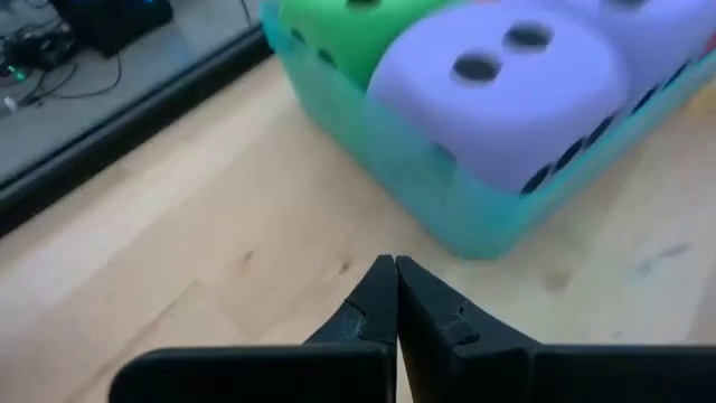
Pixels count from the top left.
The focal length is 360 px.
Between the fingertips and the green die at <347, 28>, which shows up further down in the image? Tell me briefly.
In the image, the fingertips appear further down.
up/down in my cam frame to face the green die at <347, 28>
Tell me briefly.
Up in the wrist-cam view.
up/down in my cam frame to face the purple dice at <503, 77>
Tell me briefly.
Up in the wrist-cam view.
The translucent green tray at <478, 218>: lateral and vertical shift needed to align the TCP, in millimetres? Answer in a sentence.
Translate 36 mm right and 1 mm up.
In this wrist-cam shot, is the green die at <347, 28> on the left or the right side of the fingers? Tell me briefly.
Going by the photo, left.
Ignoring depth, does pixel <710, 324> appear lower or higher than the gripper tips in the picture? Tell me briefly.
In the picture, pixel <710, 324> appears lower than the gripper tips.
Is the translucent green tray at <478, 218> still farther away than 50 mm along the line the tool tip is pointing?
no
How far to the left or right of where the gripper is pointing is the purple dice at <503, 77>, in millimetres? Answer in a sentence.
It comes to 42 mm right.
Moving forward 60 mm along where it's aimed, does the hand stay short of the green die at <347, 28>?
yes
